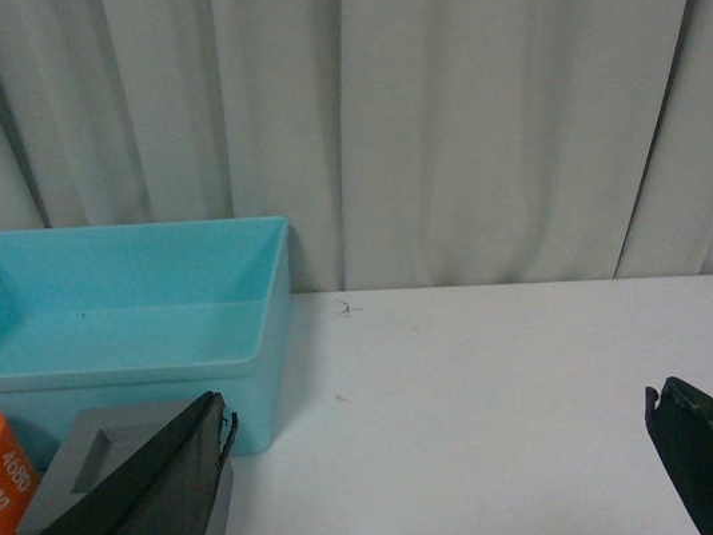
The camera sees the box at 122,303 at a depth of 60 centimetres.
For point 465,467 versus the square-recess cube at 108,451, closer to the camera is the square-recess cube at 108,451.
From the lens, point 31,344 is about 55 centimetres away.
Seen from the camera, point 478,134 lies at a depth of 52 centimetres.
In camera coordinates, point 629,196 has a depth of 55 centimetres.
The z-distance from the camera to point 253,222 is 56 centimetres.
